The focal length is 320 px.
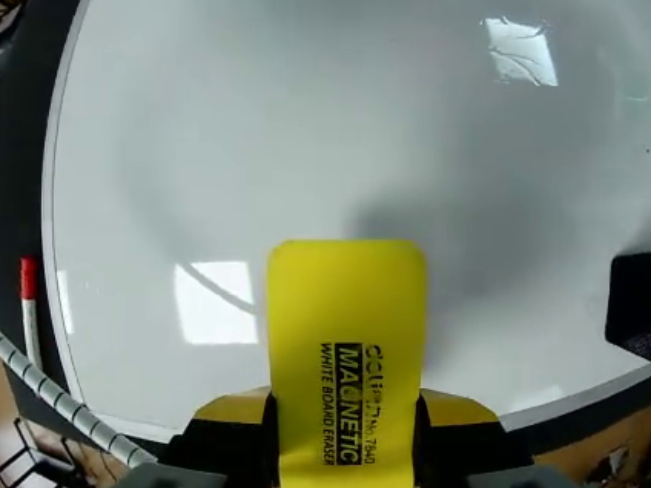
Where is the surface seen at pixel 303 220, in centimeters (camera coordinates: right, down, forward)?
(-1.3, -1.4, 18.5)

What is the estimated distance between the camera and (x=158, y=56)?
0.601 feet

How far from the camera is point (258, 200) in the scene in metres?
0.185

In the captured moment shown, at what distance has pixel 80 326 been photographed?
197 mm

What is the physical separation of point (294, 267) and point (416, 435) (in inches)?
2.42

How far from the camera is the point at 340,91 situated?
0.180 meters

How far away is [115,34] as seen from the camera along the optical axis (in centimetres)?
18.3

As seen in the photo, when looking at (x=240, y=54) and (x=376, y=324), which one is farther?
(x=240, y=54)

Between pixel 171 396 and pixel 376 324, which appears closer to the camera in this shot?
pixel 376 324

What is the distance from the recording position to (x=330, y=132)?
18.2 cm

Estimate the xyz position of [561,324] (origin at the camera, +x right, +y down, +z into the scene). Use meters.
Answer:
(0.167, 0.057, 0.181)

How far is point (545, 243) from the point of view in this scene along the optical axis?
179mm

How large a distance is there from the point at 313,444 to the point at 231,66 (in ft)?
0.685

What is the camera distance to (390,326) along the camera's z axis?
88mm

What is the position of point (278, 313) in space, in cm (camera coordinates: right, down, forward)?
(-1.3, 2.0, 9.0)

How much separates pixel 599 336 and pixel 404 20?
0.278 meters

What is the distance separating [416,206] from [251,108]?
11.6cm

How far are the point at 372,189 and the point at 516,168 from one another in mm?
97

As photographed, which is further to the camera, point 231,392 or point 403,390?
point 231,392

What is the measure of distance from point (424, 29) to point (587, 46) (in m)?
0.157

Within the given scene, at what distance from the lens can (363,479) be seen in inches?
3.26
